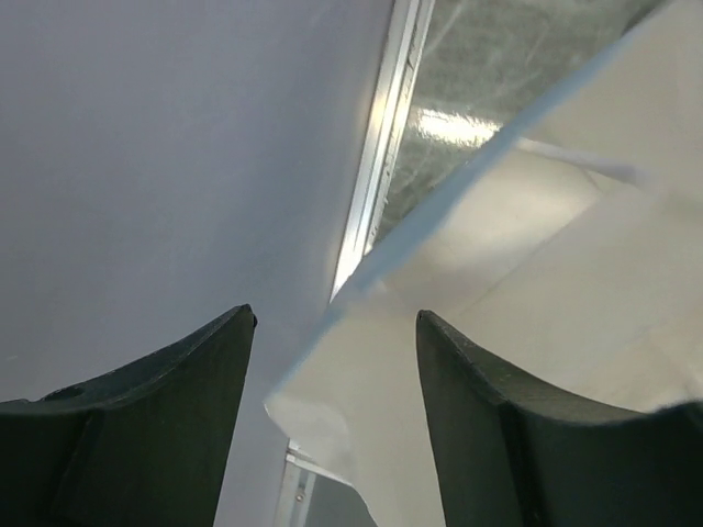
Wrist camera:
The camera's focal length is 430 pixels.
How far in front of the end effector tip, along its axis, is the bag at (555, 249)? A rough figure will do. The bag at (555, 249) is 0.03 m ahead.
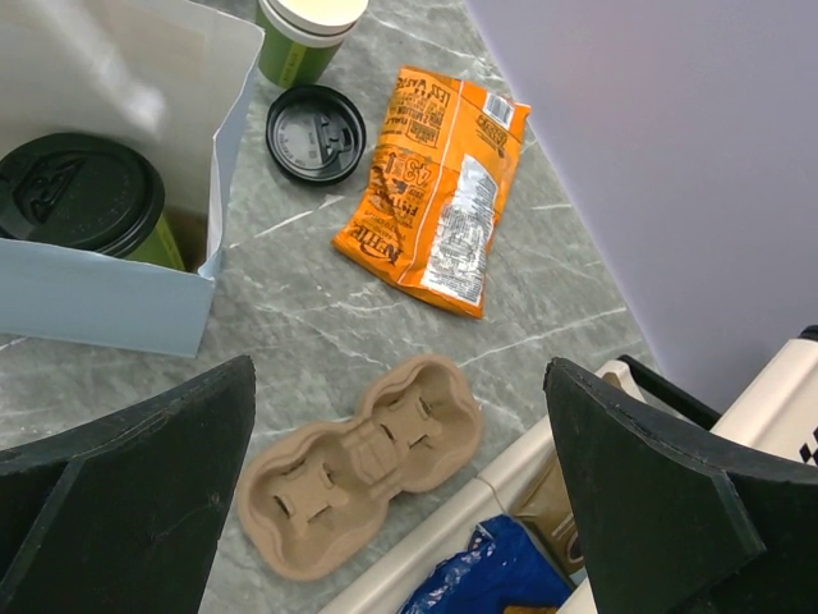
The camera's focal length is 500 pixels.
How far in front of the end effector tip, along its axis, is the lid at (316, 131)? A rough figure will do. The lid at (316, 131) is 0.35 m ahead.
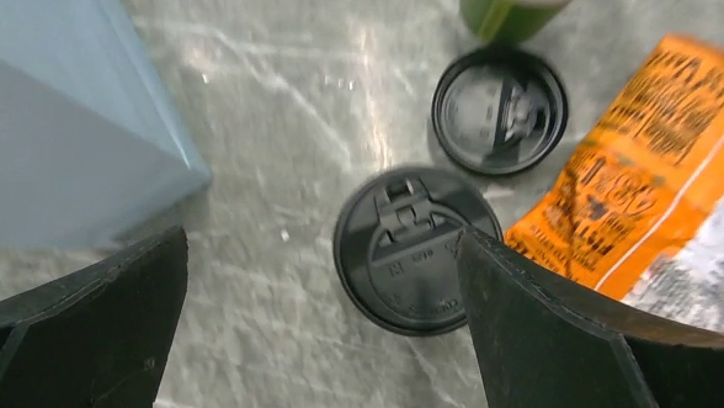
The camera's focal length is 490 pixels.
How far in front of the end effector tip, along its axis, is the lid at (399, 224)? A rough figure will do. The lid at (399, 224) is 0.06 m ahead.
